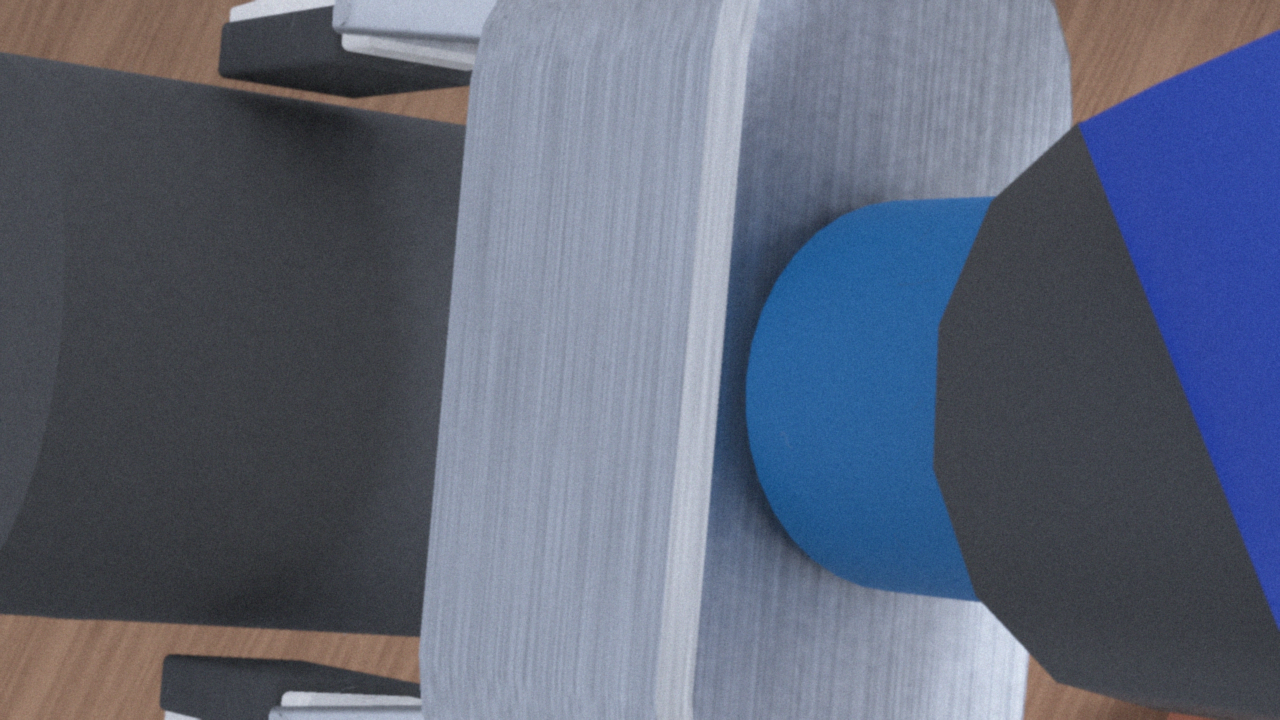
- the surface at (124, 482) camera range (centimeters): 48
- the surface at (835, 74) distance to camera (centimeters): 38
- nearest pick (the surface at (801, 578), the surface at (1138, 393)): surface at (1138, 393)
